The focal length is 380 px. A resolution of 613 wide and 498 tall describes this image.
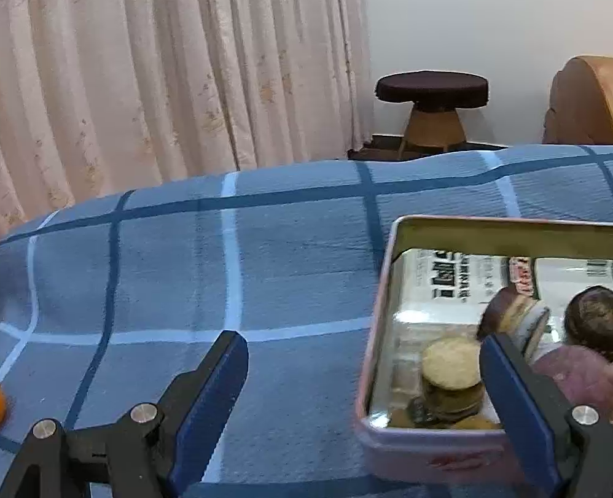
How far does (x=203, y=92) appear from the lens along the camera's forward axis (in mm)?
1204

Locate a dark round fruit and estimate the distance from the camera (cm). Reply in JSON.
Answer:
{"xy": [597, 321], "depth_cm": 15.5}

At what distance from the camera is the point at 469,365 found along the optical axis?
0.500ft

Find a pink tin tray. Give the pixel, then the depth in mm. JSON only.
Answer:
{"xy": [518, 227], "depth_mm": 216}

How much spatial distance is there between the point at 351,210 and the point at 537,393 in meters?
0.21

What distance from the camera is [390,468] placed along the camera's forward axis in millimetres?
136

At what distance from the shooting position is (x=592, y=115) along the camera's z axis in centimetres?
96.1

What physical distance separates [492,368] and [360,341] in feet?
0.42

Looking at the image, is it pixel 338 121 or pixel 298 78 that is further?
pixel 338 121

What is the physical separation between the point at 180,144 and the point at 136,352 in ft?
3.88

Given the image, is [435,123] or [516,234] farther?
[435,123]

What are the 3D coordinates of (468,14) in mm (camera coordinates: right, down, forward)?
(946, -1446, 1826)

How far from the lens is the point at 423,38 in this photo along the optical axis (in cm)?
205.7

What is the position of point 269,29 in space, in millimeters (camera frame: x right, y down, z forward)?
(-190, -956, 1454)

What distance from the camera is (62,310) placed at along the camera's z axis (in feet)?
0.89

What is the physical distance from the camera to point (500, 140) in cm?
218.4

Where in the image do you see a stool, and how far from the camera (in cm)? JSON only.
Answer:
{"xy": [432, 109], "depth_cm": 183.6}

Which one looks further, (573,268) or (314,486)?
(573,268)

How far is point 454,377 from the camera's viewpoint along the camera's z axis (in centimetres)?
14.9

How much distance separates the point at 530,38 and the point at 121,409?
8.198ft
